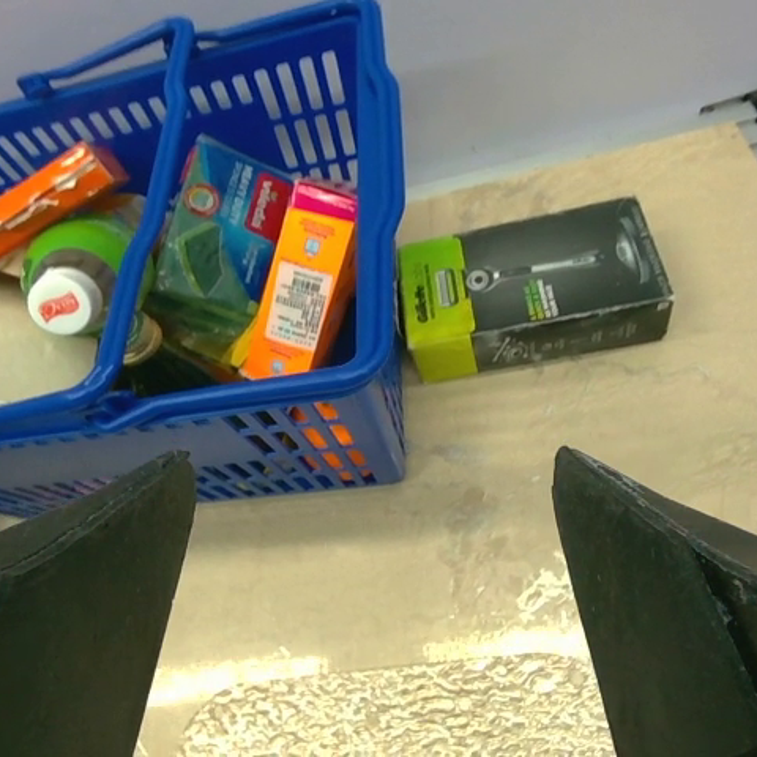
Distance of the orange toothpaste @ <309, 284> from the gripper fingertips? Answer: I estimate 9.7 inches.
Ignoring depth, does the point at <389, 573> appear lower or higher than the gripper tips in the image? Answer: The point at <389, 573> is lower in the image.
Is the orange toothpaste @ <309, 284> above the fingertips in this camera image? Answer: Yes.
